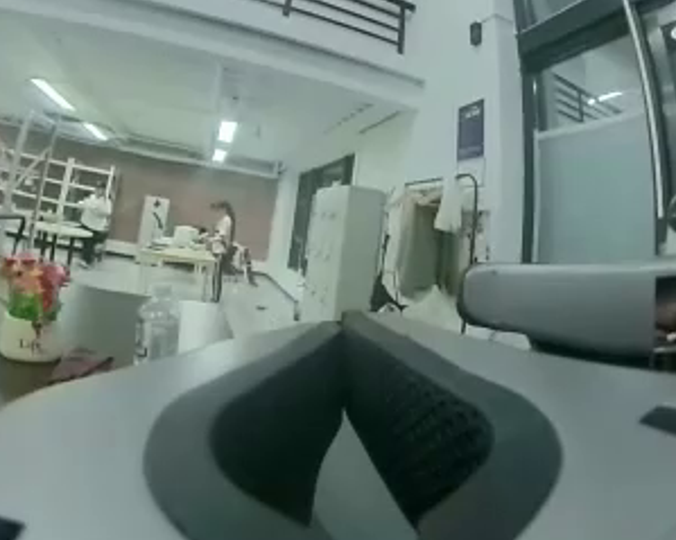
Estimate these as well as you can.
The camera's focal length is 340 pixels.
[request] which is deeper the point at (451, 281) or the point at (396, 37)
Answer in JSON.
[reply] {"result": "point at (396, 37)"}
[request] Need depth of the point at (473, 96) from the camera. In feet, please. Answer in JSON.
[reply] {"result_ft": 7.5}
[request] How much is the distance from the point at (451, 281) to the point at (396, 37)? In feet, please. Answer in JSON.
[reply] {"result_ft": 8.5}
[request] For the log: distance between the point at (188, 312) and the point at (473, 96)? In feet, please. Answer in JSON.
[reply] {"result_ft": 8.0}
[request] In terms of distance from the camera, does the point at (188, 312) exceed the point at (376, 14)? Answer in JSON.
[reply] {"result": false}
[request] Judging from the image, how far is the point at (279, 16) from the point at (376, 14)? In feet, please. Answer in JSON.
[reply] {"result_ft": 4.1}
